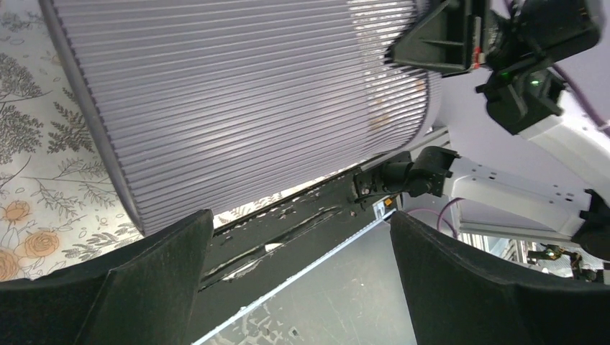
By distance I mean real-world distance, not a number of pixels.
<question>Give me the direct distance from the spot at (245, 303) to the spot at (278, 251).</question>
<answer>approximately 9.0 centimeters</answer>
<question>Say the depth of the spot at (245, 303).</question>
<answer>approximately 45.6 centimeters</answer>
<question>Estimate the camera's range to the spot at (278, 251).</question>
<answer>approximately 49.3 centimeters</answer>
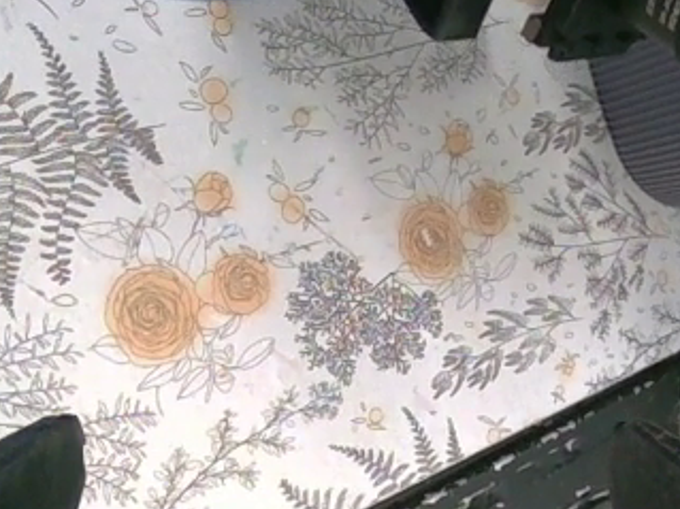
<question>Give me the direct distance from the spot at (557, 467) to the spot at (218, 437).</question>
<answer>approximately 19.6 centimeters</answer>
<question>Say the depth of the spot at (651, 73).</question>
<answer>approximately 49.3 centimeters</answer>
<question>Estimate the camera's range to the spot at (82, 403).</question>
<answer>approximately 35.0 centimeters</answer>
